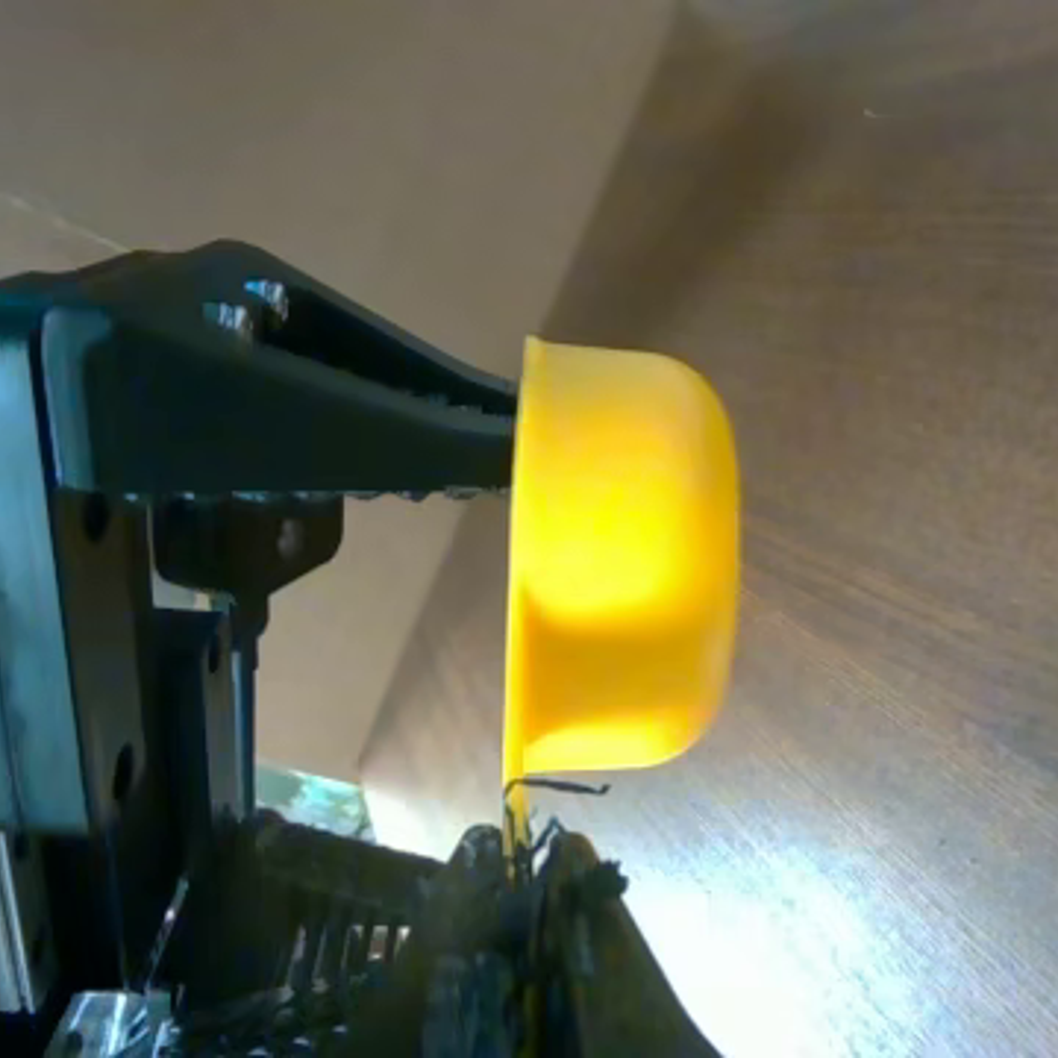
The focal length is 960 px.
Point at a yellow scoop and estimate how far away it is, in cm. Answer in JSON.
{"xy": [621, 545], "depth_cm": 9.8}
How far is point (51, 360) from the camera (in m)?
0.101
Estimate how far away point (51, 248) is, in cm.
78.4
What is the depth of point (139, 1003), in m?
0.154
